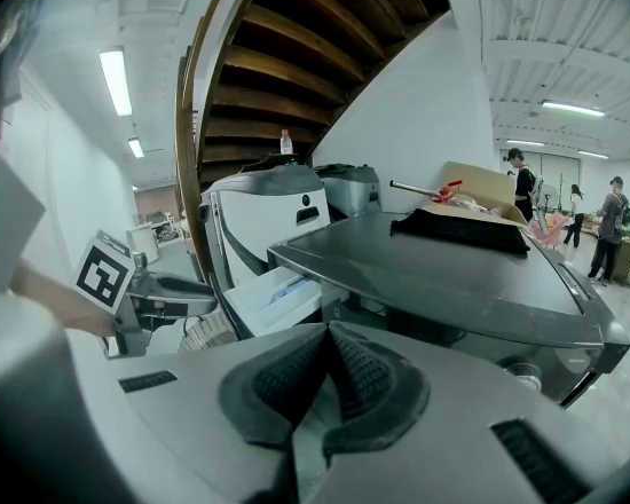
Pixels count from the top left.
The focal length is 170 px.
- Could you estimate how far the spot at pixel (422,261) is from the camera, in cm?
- 26.5cm
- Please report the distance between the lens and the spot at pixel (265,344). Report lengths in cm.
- 8.4cm
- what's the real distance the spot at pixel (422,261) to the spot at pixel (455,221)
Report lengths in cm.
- 30.7cm
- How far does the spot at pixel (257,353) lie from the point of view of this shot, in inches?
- 2.9in
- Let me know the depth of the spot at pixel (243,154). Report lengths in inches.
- 58.1in
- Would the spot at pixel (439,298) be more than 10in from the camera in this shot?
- no
